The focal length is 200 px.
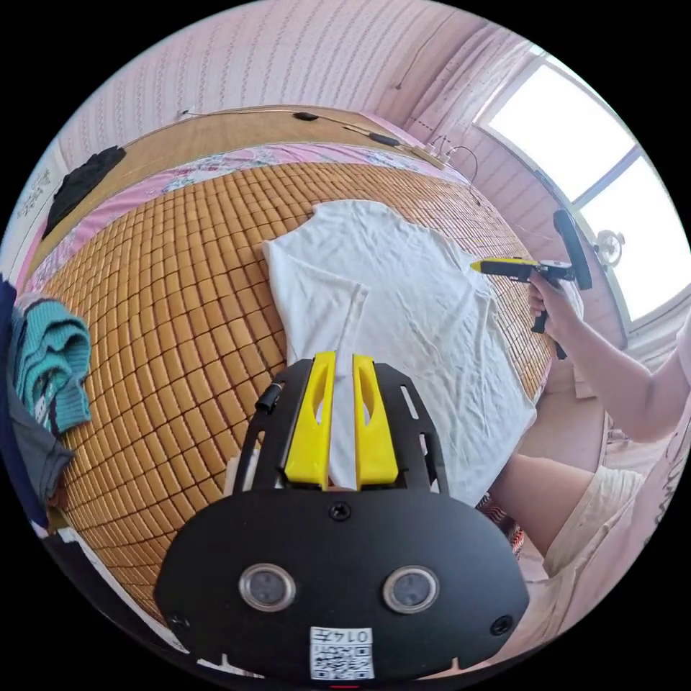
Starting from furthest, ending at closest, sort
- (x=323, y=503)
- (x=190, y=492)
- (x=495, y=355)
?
(x=495, y=355) → (x=190, y=492) → (x=323, y=503)

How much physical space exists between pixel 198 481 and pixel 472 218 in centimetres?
94.7

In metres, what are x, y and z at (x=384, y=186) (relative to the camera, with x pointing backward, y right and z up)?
(-0.419, 0.093, 0.433)

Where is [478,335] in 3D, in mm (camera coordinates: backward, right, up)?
(-338, 247, 33)

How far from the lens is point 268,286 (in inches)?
9.80

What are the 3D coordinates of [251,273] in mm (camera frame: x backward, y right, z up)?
(-246, -133, 108)

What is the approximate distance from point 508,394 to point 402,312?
0.937 feet

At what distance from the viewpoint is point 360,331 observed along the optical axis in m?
0.27

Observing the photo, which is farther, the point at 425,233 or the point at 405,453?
the point at 425,233

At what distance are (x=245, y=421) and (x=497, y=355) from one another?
44.3 centimetres

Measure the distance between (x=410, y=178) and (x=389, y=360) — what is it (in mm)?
643

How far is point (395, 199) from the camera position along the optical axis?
0.41 meters

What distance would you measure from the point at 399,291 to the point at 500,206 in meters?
1.57

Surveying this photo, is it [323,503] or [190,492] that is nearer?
[323,503]

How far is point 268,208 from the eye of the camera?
11.32 inches

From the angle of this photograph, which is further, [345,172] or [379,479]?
[345,172]

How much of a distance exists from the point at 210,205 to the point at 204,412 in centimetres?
35.7

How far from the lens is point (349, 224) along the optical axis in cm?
32.2

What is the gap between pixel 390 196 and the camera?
0.41 meters

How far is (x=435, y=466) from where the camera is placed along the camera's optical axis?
0.205 ft

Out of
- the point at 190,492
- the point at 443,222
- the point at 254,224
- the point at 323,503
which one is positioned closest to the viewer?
the point at 323,503

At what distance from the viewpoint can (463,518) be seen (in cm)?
4.1

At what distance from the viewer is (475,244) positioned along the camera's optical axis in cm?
47.6
